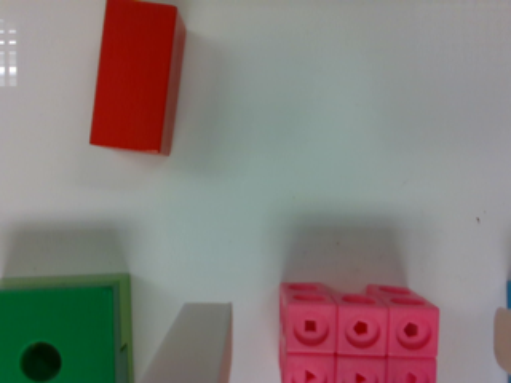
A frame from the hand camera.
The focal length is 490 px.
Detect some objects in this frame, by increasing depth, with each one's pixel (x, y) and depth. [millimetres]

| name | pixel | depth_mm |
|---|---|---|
| pink cube block | [361, 319] | 191 |
| pink cube block | [308, 311] | 192 |
| pink cube block | [414, 321] | 192 |
| red rectangular block | [142, 48] | 199 |
| green block | [77, 329] | 200 |
| pink cube block | [372, 289] | 219 |

